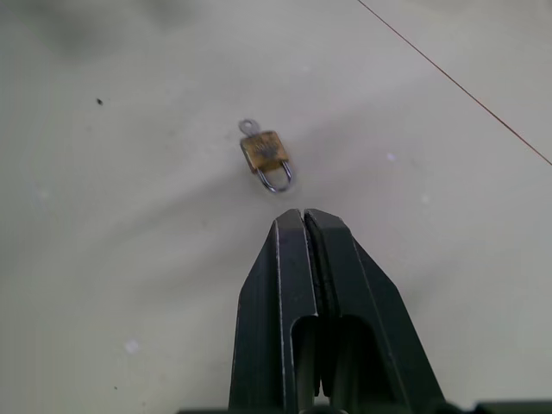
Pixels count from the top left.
Find the padlock. Give the pixel, then the depth in cm. (266, 151), 21.3 cm
What's the distance from my viewpoint to the point at (359, 253), in cm? approx. 7.5 cm
